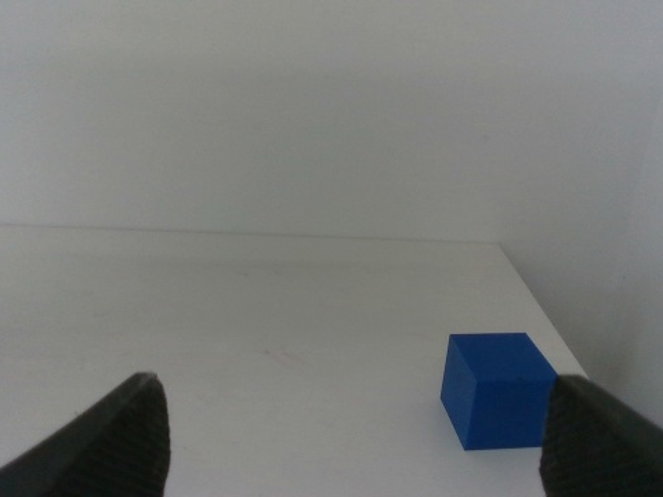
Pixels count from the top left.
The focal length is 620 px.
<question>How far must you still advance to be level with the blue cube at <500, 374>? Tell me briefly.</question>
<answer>0.213 m from the fingertips.</answer>
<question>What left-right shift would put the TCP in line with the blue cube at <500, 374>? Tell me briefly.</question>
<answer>About 0.092 m right.</answer>
